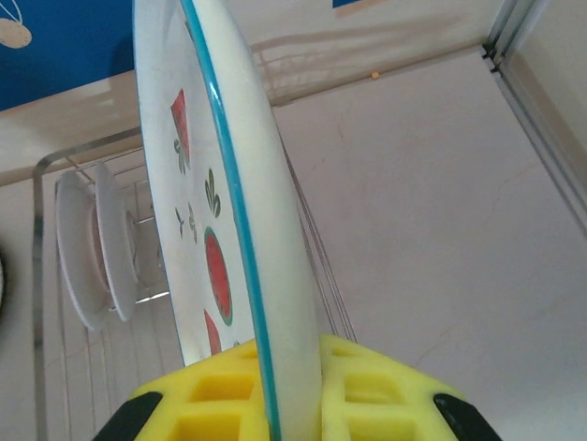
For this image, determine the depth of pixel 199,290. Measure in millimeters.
195 millimeters.
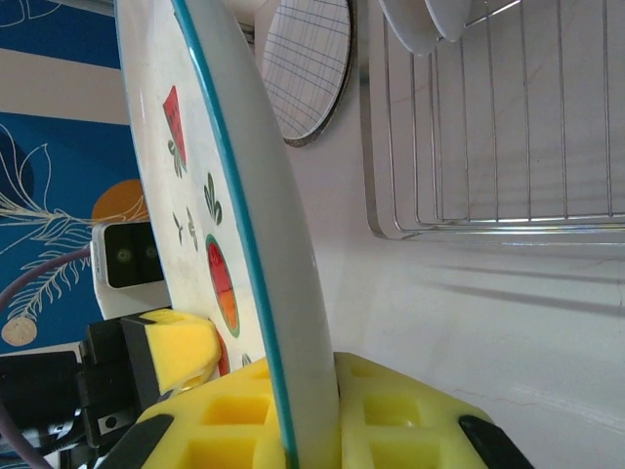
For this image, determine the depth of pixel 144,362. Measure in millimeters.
195 millimeters.
